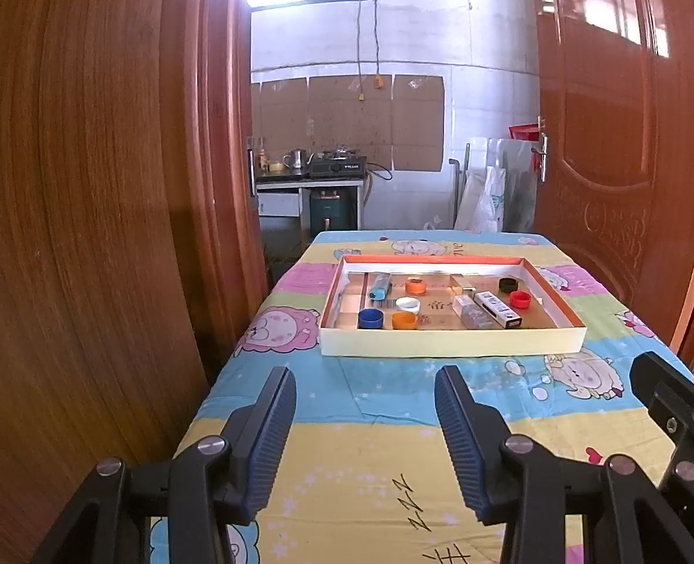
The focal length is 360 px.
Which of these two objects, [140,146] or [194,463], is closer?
[194,463]

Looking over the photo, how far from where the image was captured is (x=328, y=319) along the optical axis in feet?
1.375

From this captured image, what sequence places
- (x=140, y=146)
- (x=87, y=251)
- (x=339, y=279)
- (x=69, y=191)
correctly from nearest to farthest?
(x=69, y=191)
(x=87, y=251)
(x=140, y=146)
(x=339, y=279)

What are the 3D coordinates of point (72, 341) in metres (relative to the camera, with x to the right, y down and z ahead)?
(-0.178, 0.038, 0.181)

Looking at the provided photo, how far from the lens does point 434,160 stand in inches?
89.82

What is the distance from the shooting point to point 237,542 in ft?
0.585

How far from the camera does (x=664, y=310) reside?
0.558m

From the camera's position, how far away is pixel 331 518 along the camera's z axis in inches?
7.84

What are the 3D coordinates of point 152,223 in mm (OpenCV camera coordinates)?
(-166, -49, 273)

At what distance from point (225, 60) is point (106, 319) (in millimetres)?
318

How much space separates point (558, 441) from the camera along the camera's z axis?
0.237m

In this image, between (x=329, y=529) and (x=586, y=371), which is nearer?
(x=329, y=529)

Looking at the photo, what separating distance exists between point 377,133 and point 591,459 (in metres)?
2.327

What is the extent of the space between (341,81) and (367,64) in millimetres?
209

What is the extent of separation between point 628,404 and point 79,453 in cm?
46.0

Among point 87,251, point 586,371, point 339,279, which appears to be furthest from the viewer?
point 339,279

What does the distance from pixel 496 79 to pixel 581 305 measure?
2.206 metres

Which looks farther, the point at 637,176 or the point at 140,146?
the point at 637,176

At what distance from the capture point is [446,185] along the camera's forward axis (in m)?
2.289

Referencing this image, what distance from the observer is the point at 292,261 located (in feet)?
7.166

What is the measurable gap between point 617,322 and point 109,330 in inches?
22.53

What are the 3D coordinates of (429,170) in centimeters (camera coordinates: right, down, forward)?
(55.0, -74.9, 230.8)

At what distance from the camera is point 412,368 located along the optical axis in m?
0.350
